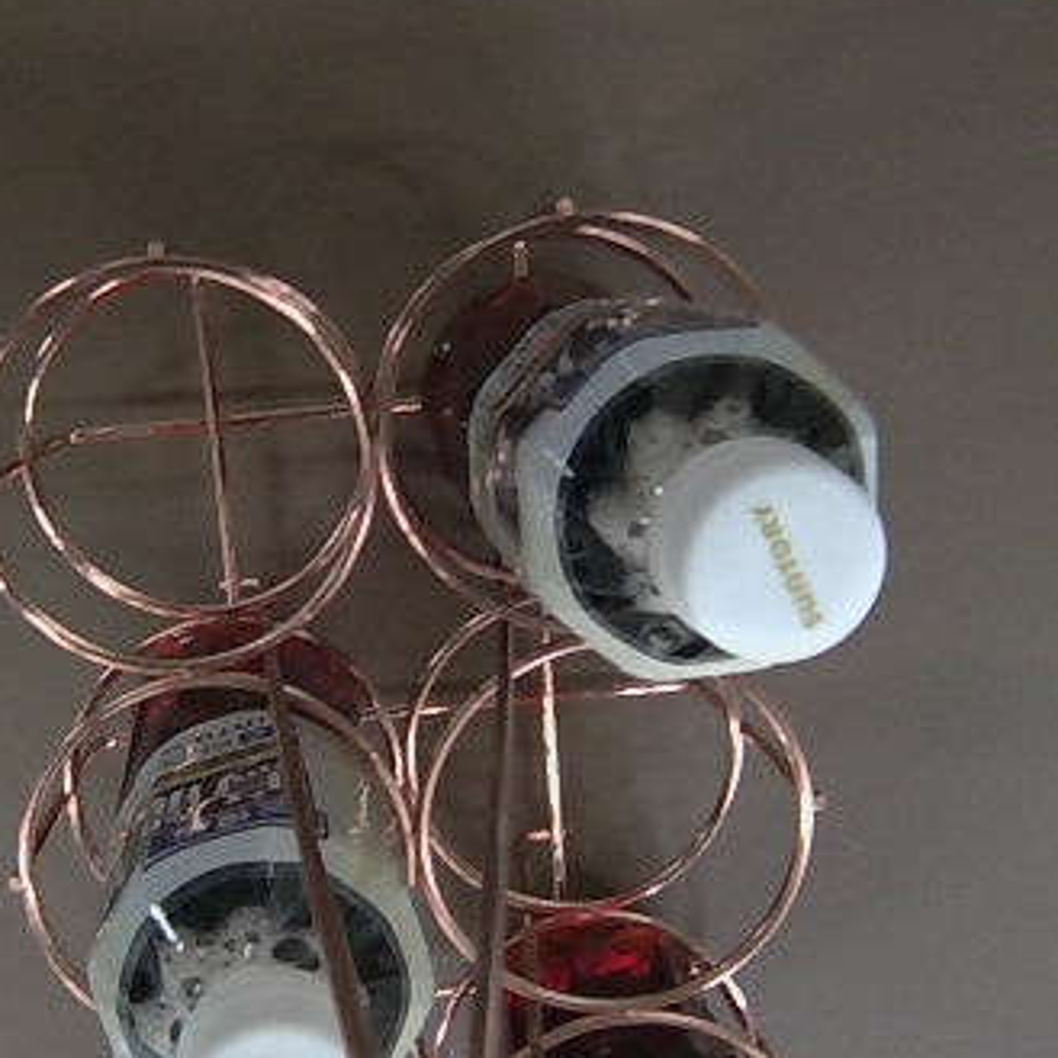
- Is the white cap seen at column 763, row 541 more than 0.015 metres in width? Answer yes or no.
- yes
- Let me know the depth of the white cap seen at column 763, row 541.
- about 240 millimetres
